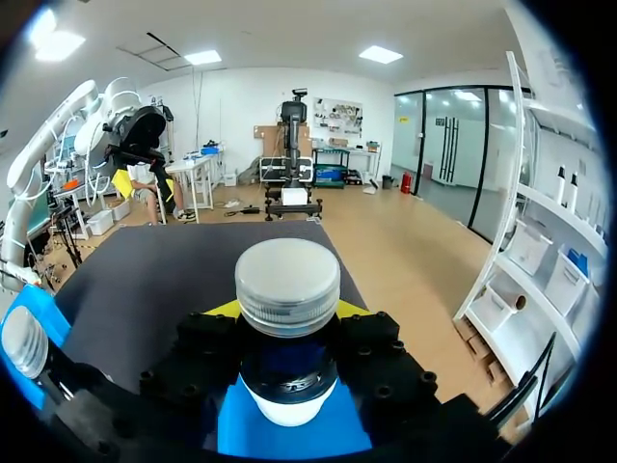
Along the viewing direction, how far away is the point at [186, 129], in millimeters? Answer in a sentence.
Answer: From where the picture was taken, the point at [186, 129] is about 3536mm away.
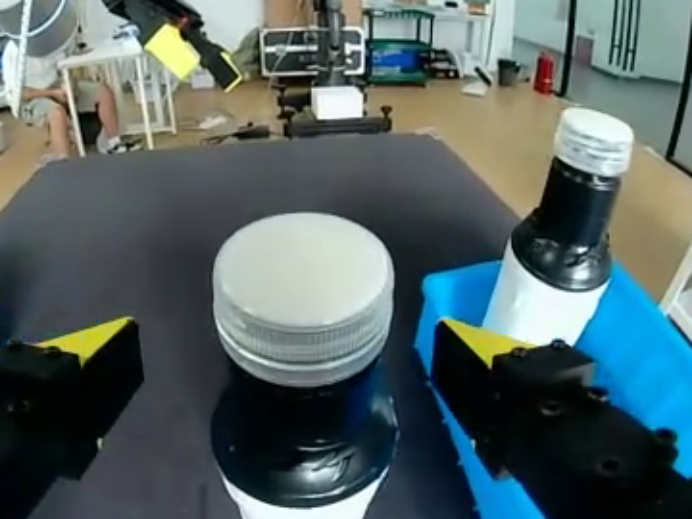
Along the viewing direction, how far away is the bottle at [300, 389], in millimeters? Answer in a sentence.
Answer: From where the picture was taken, the bottle at [300, 389] is about 81mm away.
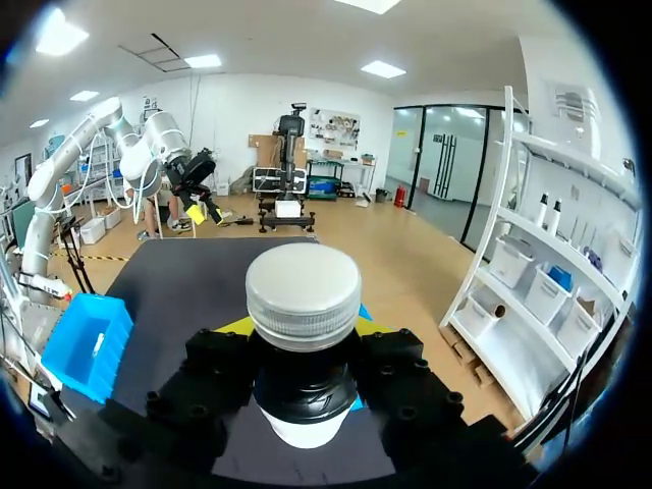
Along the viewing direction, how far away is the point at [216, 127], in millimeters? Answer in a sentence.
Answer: From where the picture was taken, the point at [216, 127] is about 3575mm away.
